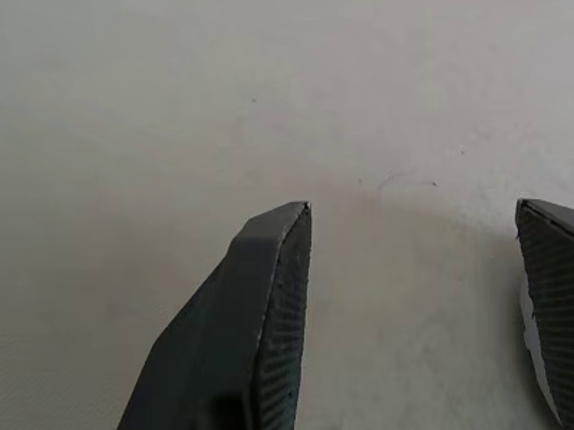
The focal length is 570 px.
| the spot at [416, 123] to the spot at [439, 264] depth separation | 3.5 cm |
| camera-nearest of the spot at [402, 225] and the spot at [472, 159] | The spot at [402, 225] |
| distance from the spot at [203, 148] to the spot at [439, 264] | 7.8 cm |
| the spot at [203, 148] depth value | 15.9 cm |
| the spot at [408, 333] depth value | 15.2 cm |
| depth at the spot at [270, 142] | 17.0 cm |
